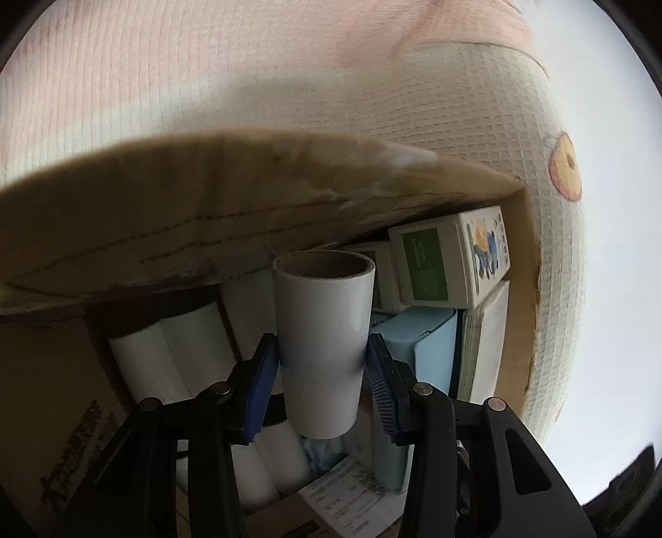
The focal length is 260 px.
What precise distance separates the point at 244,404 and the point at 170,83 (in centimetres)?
26.5

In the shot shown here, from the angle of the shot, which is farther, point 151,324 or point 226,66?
point 226,66

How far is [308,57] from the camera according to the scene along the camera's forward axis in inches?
8.12

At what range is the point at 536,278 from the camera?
0.503 ft

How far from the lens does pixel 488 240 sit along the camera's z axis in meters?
0.129

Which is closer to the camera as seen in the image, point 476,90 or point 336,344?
point 336,344

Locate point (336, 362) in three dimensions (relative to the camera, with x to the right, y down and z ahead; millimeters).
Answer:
(4, 36, 101)

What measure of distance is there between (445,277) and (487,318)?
5.0cm

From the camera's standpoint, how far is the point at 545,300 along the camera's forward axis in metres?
0.153

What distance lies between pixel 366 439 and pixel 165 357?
161 mm

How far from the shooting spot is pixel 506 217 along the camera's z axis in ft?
0.515

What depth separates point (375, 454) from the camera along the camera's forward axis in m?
0.160

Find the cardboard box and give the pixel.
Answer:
(165, 215)

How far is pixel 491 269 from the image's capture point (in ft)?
0.426

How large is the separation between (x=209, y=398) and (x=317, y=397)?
51 millimetres

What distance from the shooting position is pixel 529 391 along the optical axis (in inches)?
6.61

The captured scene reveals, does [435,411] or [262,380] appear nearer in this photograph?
[435,411]

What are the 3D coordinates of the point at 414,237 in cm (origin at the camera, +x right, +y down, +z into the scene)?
(4.8, -2.1, 13.3)

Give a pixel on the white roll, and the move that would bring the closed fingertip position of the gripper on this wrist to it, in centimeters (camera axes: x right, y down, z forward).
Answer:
(322, 344), offset (-0.2, -0.8, -3.3)
